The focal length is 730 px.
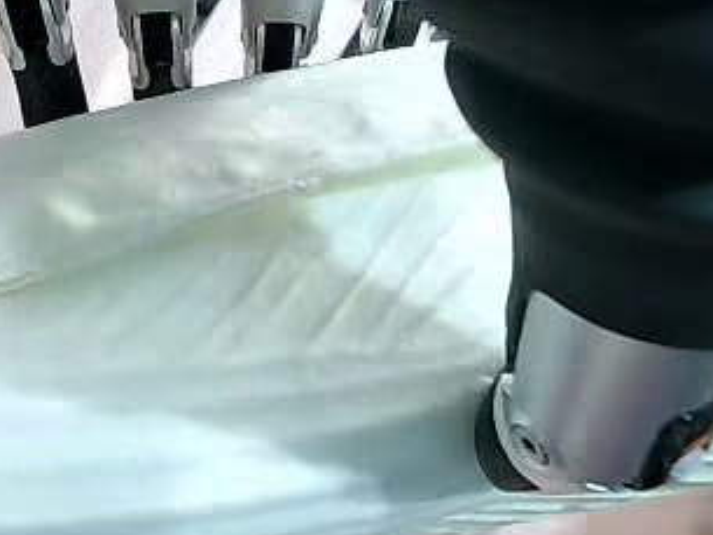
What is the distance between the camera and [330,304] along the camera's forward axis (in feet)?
0.353

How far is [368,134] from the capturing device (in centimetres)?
11.4

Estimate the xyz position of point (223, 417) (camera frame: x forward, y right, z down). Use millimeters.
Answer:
(108, -20, 23)

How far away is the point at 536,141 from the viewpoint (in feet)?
0.210

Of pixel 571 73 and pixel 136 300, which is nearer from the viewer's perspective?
pixel 571 73

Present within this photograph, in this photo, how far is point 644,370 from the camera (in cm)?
7.9

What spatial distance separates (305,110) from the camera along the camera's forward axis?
0.377 ft

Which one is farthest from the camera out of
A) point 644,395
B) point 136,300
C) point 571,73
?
point 136,300

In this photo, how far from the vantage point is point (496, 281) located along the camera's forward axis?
111mm

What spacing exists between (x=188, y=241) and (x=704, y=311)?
0.064 meters

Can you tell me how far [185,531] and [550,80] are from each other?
0.081 m

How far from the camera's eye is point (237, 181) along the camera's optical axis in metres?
0.107

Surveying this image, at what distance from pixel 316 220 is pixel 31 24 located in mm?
76

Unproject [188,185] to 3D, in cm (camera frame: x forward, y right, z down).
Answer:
(10.6, -2.5, -1.2)

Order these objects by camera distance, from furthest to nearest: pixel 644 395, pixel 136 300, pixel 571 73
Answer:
pixel 136 300 > pixel 644 395 > pixel 571 73

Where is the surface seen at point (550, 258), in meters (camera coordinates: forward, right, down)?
(0.075, 0.018, -0.001)

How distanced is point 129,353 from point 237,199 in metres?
0.028

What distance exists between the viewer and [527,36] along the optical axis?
0.059 m

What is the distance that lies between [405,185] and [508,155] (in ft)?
0.140

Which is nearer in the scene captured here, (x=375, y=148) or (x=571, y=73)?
(x=571, y=73)

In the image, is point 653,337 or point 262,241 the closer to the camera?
point 653,337

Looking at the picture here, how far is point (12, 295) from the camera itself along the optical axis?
0.327 feet

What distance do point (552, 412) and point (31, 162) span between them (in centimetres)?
8.1
